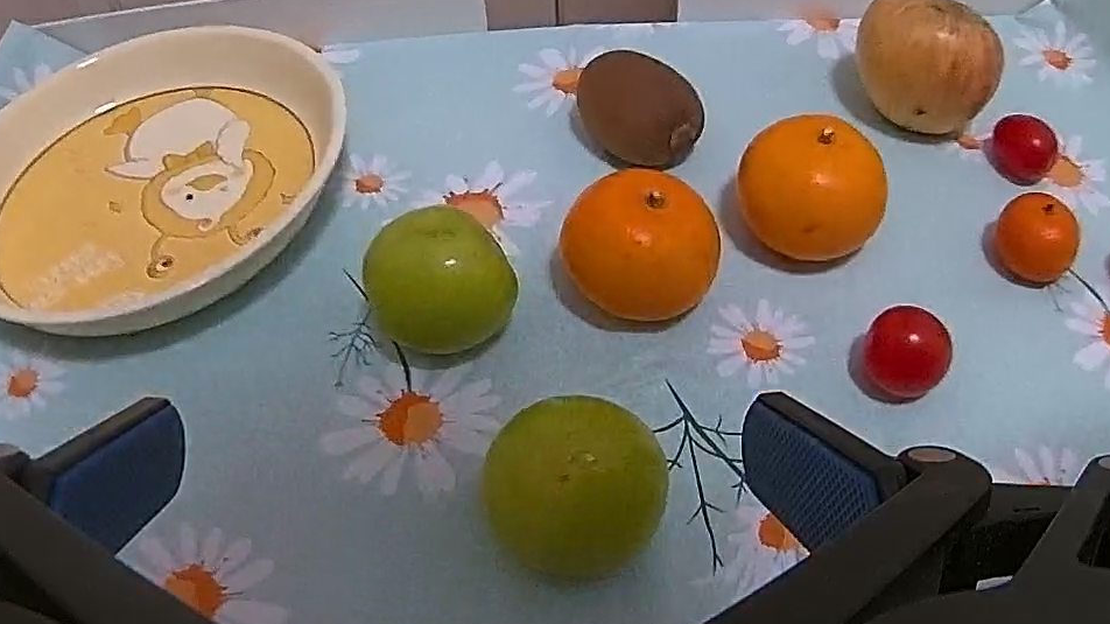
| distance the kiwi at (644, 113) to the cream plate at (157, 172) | 8.9 in |
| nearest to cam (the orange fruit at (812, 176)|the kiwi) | the orange fruit |
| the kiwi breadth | 2.3 in |
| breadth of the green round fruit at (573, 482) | 2.0 in |
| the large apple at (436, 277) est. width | 1.9 in |
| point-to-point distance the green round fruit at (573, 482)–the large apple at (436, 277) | 3.6 in |
